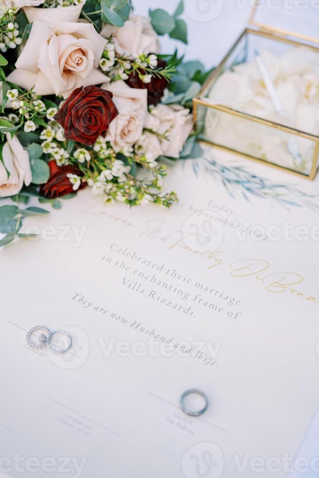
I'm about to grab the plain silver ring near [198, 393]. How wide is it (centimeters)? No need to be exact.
The span of the plain silver ring near [198, 393] from edge to edge is 2cm.

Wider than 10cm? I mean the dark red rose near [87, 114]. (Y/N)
N

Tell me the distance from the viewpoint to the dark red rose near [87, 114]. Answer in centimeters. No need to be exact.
Looking through the camera, the dark red rose near [87, 114] is about 59cm away.

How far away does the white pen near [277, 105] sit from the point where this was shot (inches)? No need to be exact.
The white pen near [277, 105] is at a depth of 26in.

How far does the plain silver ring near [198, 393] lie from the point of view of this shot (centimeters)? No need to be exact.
The plain silver ring near [198, 393] sits 54cm from the camera.

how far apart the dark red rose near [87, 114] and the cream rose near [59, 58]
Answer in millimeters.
The segment joining the dark red rose near [87, 114] and the cream rose near [59, 58] has a length of 49mm.

